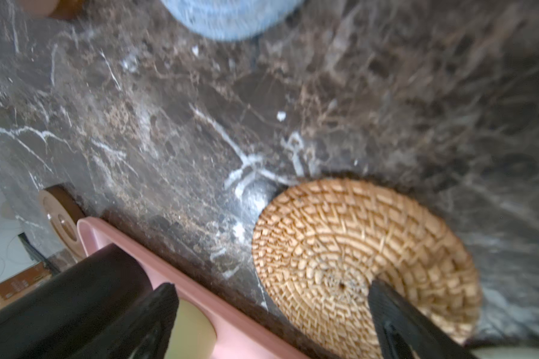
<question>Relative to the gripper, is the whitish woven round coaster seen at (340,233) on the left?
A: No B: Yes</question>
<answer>A</answer>
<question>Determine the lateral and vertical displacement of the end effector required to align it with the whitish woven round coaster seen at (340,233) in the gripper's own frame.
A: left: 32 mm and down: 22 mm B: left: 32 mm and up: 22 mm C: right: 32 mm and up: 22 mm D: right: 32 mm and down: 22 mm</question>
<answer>C</answer>
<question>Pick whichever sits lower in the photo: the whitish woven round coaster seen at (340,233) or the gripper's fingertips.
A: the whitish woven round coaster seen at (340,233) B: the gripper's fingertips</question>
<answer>B</answer>
